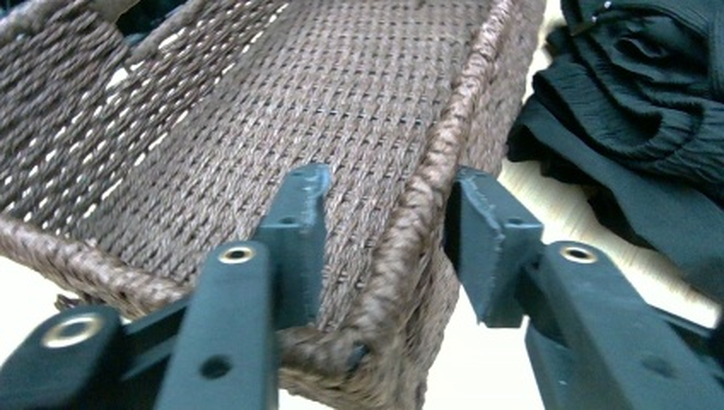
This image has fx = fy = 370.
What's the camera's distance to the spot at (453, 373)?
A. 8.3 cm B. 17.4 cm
B
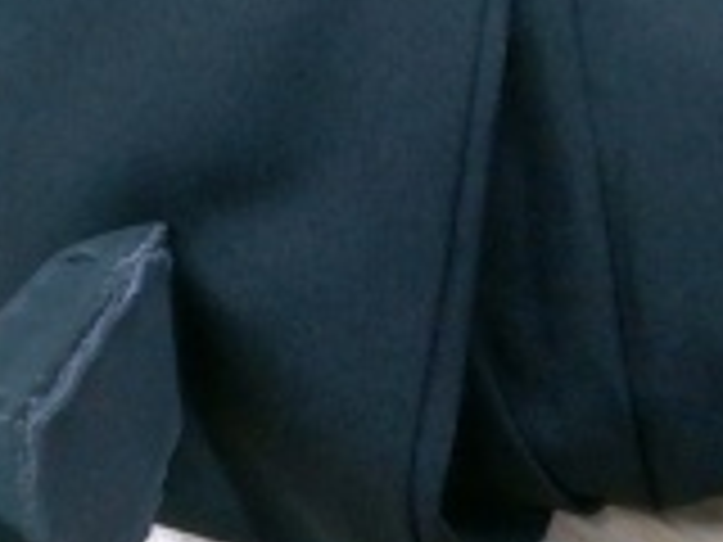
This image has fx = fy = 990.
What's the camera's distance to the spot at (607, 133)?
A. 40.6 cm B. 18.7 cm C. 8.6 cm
C
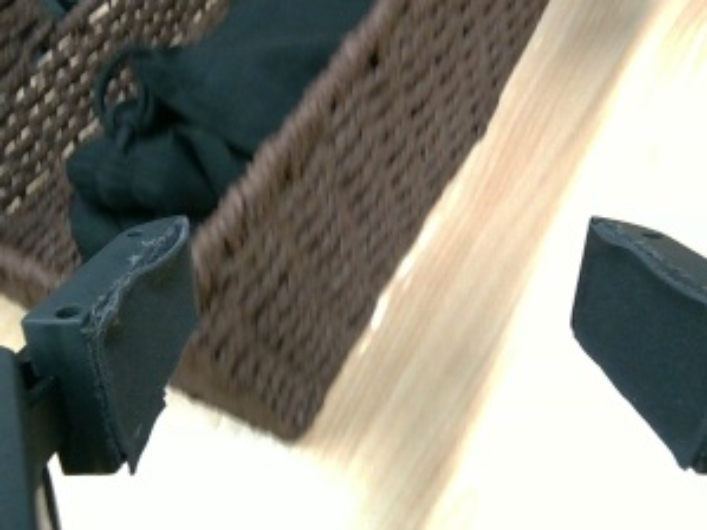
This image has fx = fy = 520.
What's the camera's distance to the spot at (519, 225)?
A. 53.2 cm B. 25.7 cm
B
